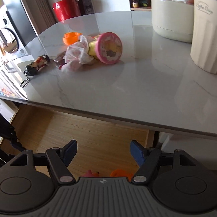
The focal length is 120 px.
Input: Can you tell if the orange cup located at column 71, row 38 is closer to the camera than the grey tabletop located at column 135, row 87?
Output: No.
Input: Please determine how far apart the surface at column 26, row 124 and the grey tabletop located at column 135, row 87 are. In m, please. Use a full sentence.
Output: As the crow flies, the surface at column 26, row 124 to the grey tabletop located at column 135, row 87 is 0.430 metres.
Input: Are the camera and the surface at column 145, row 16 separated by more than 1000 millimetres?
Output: No.
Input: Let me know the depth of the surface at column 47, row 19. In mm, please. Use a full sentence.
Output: Along the camera's viewing axis, the surface at column 47, row 19 is 1123 millimetres out.
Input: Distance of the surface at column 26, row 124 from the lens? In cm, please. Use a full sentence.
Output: Seen from the camera, the surface at column 26, row 124 lies at a depth of 41.4 centimetres.
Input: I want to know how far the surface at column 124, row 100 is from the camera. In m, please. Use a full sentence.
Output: The surface at column 124, row 100 has a depth from the camera of 0.207 metres.
